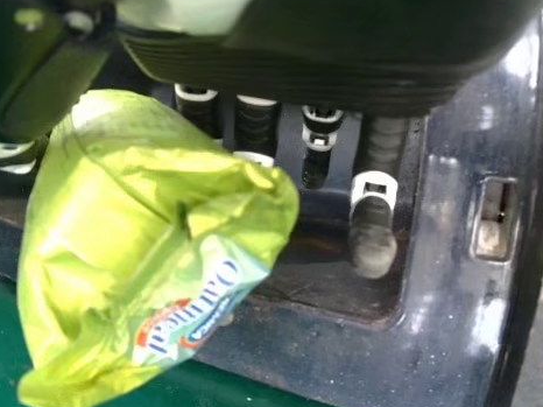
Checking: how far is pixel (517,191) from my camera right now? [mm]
128 millimetres

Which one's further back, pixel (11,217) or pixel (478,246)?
Pixel (11,217)

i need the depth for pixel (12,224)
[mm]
231 millimetres

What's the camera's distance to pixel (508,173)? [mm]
130 millimetres

